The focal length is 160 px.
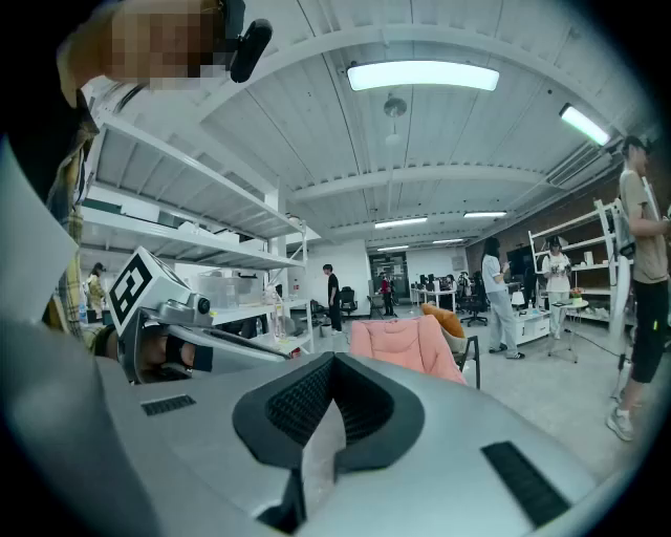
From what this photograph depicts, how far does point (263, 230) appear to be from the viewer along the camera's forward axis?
1712mm

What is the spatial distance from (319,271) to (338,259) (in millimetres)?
761

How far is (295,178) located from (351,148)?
3.391 feet

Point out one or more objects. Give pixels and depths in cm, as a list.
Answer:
- chair [404, 345]: 100.4 cm

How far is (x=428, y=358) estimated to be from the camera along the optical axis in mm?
877

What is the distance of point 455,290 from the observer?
379.5 cm

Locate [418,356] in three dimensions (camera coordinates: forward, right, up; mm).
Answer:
(939, 565, -573)

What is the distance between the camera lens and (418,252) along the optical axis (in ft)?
16.324

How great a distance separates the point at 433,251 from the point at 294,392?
19.334 ft

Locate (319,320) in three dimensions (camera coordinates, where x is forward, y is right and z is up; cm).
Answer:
(377.2, -41.5, -117.7)

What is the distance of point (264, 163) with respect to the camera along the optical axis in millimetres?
1839

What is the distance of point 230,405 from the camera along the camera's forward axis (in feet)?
0.133

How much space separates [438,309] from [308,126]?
2.305 m

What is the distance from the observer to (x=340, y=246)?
5.319 metres

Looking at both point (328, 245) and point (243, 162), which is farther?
point (328, 245)

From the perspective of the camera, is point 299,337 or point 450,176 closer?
point 299,337

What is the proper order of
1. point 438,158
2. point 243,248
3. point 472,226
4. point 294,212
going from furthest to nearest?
1. point 472,226
2. point 294,212
3. point 438,158
4. point 243,248

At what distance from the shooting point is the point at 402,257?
16.511 ft
